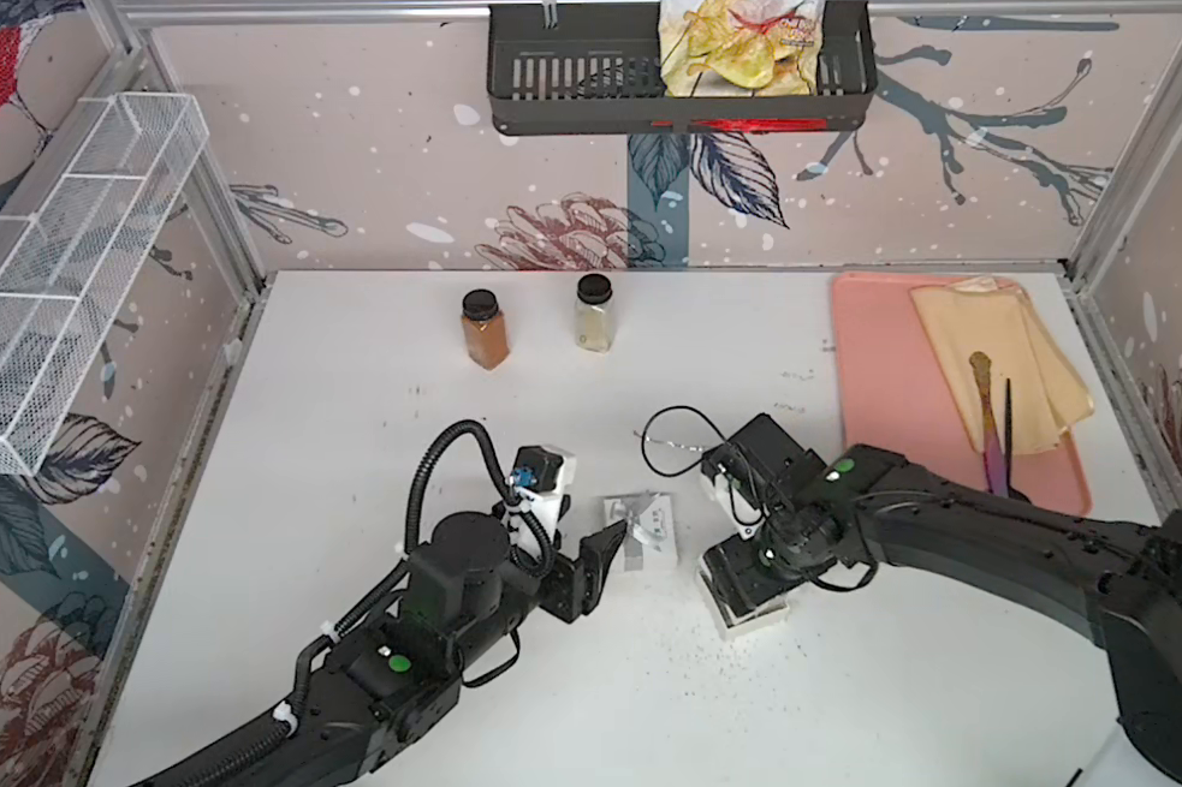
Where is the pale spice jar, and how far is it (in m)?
(594, 310), 1.083 m
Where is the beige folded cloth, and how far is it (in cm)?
(972, 315), 116.3 cm
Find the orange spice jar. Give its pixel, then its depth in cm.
(485, 329), 107.2 cm
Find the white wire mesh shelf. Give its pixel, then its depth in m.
(5, 386), 0.716 m
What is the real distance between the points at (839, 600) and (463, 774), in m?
0.412
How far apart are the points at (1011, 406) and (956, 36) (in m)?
0.443
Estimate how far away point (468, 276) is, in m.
1.256
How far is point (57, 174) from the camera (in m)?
0.823
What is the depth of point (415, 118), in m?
1.081
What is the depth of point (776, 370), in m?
1.120
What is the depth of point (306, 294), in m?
1.231
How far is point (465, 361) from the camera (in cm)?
113.0
